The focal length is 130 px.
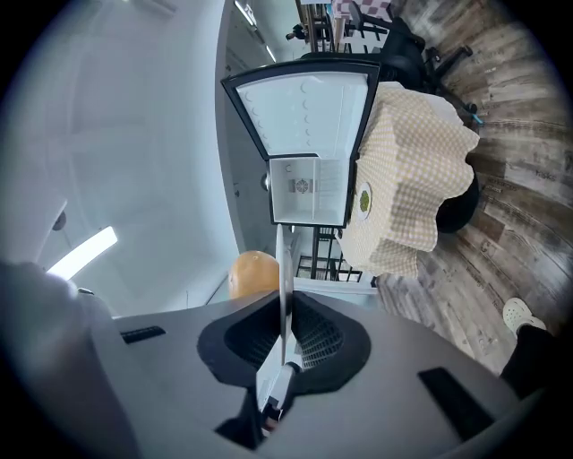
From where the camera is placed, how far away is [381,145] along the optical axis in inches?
13.56

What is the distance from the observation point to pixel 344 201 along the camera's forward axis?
2.419 feet

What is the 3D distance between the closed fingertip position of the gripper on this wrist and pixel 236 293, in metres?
0.039

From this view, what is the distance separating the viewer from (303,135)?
1.596 ft

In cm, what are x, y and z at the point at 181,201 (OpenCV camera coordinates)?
(-178.4, -41.4, 190.3)

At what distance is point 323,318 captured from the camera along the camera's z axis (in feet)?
0.216

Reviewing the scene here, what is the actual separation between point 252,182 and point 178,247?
2872 mm

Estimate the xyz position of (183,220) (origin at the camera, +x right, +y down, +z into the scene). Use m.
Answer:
(-1.833, -0.103, 2.043)

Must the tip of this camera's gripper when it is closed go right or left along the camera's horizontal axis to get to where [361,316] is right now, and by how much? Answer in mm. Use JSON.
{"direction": "right", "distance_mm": 49}

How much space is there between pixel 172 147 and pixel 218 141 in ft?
3.097

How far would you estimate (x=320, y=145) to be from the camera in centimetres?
52.4

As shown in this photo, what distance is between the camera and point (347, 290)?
172.5 cm

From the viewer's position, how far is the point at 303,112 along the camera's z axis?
14.98 inches

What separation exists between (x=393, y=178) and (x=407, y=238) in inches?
7.34

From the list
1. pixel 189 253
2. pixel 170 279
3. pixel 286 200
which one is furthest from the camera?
pixel 189 253

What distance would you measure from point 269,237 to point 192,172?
409.2cm

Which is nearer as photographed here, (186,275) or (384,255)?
(384,255)

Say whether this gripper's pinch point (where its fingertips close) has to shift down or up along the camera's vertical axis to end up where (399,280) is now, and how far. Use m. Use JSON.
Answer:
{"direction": "down", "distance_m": 0.547}

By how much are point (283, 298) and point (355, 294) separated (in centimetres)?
207.2

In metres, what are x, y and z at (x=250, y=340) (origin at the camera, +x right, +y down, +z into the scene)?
(-0.023, 0.070, 0.067)

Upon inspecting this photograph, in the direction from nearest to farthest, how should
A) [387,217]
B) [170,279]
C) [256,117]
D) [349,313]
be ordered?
[349,313] → [387,217] → [256,117] → [170,279]

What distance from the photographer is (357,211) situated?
63.2 centimetres

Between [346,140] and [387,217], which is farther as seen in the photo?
[346,140]

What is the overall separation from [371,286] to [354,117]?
2.108 meters

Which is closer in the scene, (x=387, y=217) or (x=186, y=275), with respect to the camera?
(x=387, y=217)

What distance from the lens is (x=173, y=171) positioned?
66.80 inches

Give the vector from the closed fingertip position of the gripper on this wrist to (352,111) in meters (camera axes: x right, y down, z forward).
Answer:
(0.218, -0.426, 0.231)
